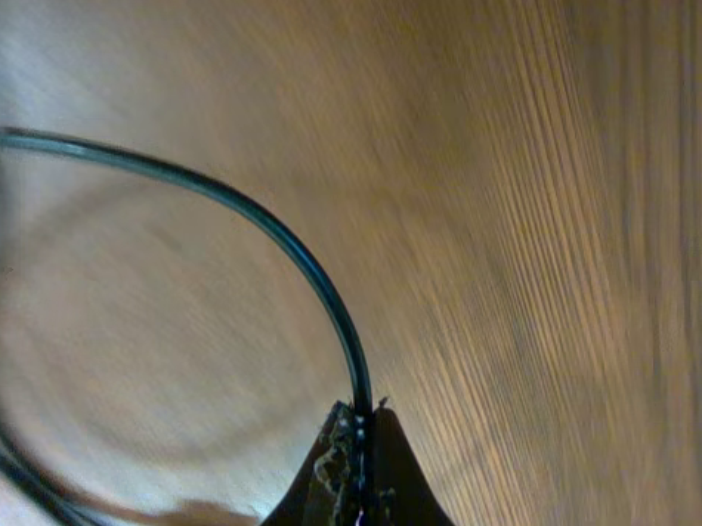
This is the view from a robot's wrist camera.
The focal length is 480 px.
Of the surface at <560, 421> and the surface at <371, 432>, the camera is farther from the surface at <560, 421>.
Going straight from the surface at <225, 305> to the surface at <426, 421> covers 6.8cm.
Looking through the camera, the surface at <188, 334> is about 13.9cm away.
The photo places the surface at <426, 421> at a depth of 14.3cm.
From where the picture was taken, the surface at <225, 305> is about 13.7cm away.
In camera coordinates, the surface at <182, 232> has a depth of 13.2cm.
Relative to the camera, the surface at <668, 503> sits at a depth of 14.6cm.
The vector from the surface at <188, 334> to the surface at <560, 421> has a length of 11.3cm.
